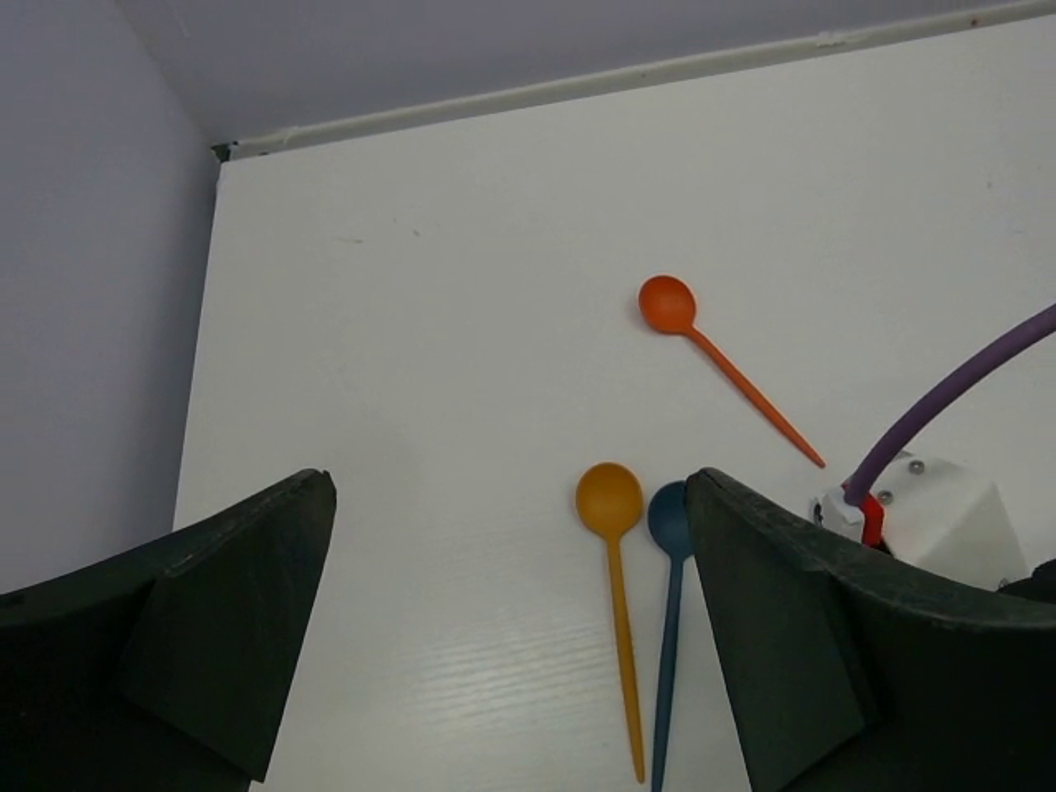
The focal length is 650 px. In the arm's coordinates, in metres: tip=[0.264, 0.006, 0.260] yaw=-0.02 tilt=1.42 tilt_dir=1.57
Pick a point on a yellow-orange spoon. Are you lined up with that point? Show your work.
Yellow-orange spoon: at (611, 504)
Spot straight below the gripper: (568, 658)
Gap right in the picture: about 0.030 m
Gap up in the picture: about 0.090 m
Picture right, in the arm's axes = (cos(yaw), sin(yaw)) = (cos(-0.02), sin(-0.02)) = (1.000, -0.020)
Picture up, in the arm's axes = (-sin(yaw), cos(yaw)) = (0.020, 1.000)
Move = gap right * picture right + gap up * picture up = 0.030 * (1.000, -0.020) + 0.090 * (0.020, 1.000) = (0.032, 0.089) m
New position = tip + move = (0.264, 0.006) + (0.032, 0.089) = (0.296, 0.095) m
Distance to move = sqrt(0.032^2 + 0.089^2) = 0.095 m
Lined up (within 0.02 m)? 0.095 >= 0.02, so no
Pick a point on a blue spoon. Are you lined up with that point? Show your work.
Blue spoon: at (669, 527)
Spot straight below the gripper: (568, 658)
Gap right in the picture: about 0.065 m
Gap up in the picture: about 0.073 m
Picture right, in the arm's axes = (cos(yaw), sin(yaw)) = (cos(-0.02), sin(-0.02)) = (1.000, -0.020)
Picture up, in the arm's axes = (-sin(yaw), cos(yaw)) = (0.020, 1.000)
Move = gap right * picture right + gap up * picture up = 0.065 * (1.000, -0.020) + 0.073 * (0.020, 1.000) = (0.066, 0.072) m
New position = tip + move = (0.264, 0.006) + (0.066, 0.072) = (0.330, 0.078) m
Distance to move = sqrt(0.066^2 + 0.072^2) = 0.098 m
Lined up (within 0.02 m)? 0.098 >= 0.02, so no
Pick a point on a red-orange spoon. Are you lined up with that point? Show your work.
Red-orange spoon: at (665, 301)
Spot straight below the gripper: (568, 658)
Gap right in the picture: about 0.079 m
Gap up in the picture: about 0.240 m
Picture right, in the arm's axes = (cos(yaw), sin(yaw)) = (cos(-0.02), sin(-0.02)) = (1.000, -0.020)
Picture up, in the arm's axes = (-sin(yaw), cos(yaw)) = (0.020, 1.000)
Move = gap right * picture right + gap up * picture up = 0.079 * (1.000, -0.020) + 0.240 * (0.020, 1.000) = (0.084, 0.238) m
New position = tip + move = (0.264, 0.006) + (0.084, 0.238) = (0.348, 0.244) m
Distance to move = sqrt(0.084^2 + 0.238^2) = 0.252 m
Lined up (within 0.02 m)? 0.252 >= 0.02, so no
